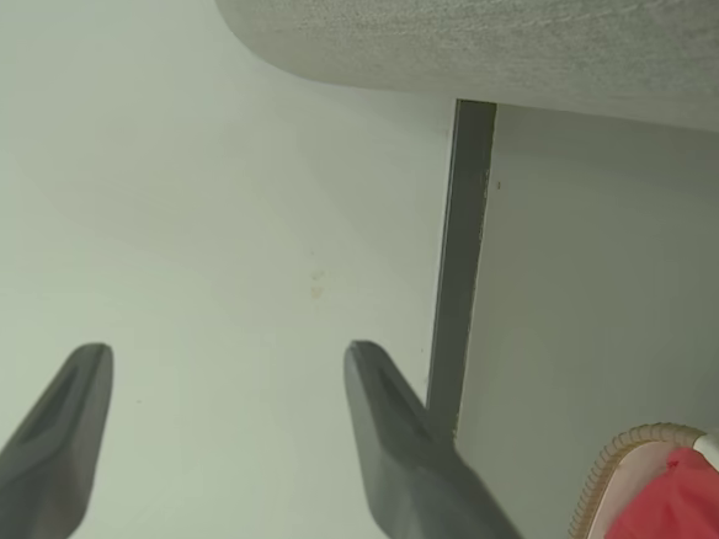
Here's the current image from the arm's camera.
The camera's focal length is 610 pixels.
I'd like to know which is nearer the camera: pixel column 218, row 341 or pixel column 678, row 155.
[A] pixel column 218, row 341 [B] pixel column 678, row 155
B
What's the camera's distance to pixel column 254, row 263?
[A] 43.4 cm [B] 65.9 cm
B
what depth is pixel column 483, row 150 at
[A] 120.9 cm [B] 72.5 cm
B
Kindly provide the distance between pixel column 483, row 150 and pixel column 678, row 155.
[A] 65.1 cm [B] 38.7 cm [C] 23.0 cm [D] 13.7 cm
C
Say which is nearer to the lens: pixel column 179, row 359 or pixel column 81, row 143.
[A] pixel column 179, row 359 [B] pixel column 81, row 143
B
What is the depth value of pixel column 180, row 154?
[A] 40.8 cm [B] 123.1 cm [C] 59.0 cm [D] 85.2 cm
C
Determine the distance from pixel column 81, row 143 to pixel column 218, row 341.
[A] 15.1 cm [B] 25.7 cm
B
